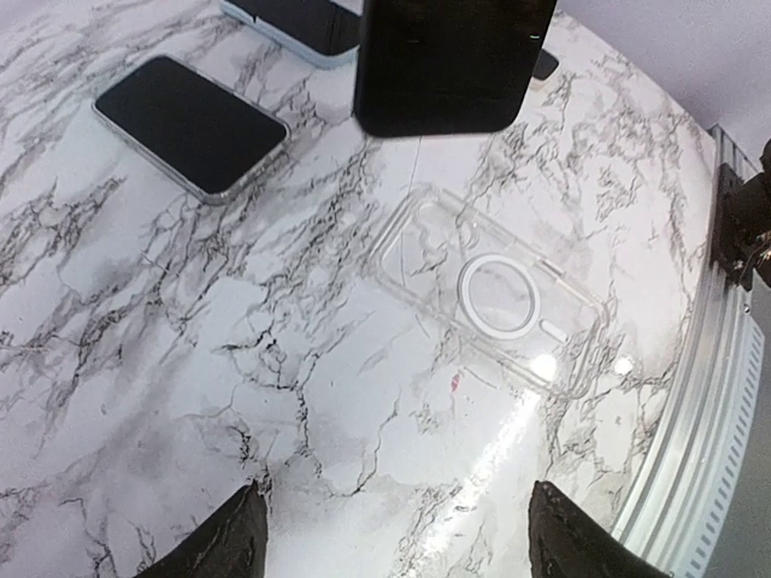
Vertical direction from the gripper axis to the light-blue-rimmed phone in wrist view: up
the light-blue-rimmed phone forward distance from tips along the gripper's axis: 287 mm
left or right from the gripper to the light-blue-rimmed phone: left
